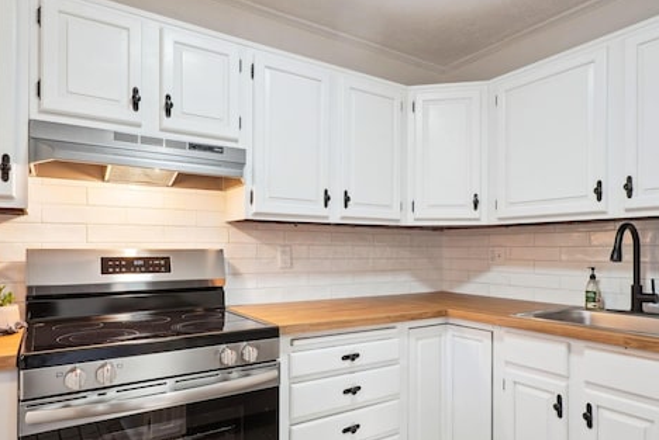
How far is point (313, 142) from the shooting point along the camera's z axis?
231 cm

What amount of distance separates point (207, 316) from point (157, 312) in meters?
0.24

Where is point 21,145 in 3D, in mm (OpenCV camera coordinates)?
(-1078, -257, 1686)

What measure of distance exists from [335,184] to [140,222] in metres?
0.95

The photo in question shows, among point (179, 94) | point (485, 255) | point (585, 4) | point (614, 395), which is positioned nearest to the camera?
point (614, 395)

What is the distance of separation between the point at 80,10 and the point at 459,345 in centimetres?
212

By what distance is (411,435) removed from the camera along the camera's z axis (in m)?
2.14

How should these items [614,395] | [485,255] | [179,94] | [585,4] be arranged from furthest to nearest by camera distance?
[485,255], [585,4], [179,94], [614,395]

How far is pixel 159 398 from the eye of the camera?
1.48 metres

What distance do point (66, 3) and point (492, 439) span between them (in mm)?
2483

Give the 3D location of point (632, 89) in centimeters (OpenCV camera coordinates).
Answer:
(124, -53, 190)

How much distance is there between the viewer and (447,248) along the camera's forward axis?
314 centimetres

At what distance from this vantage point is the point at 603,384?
5.43ft

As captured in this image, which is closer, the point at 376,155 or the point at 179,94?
the point at 179,94

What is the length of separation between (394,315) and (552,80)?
1.34 meters

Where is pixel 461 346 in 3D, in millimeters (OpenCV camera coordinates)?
(643, 620, 2209)

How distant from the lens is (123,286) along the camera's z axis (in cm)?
201

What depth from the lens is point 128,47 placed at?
1876 mm

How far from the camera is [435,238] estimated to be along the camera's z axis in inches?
124

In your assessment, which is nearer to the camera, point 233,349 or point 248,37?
point 233,349

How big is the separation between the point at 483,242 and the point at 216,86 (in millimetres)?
1824

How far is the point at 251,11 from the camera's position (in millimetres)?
2540

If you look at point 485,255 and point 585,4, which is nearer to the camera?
point 585,4
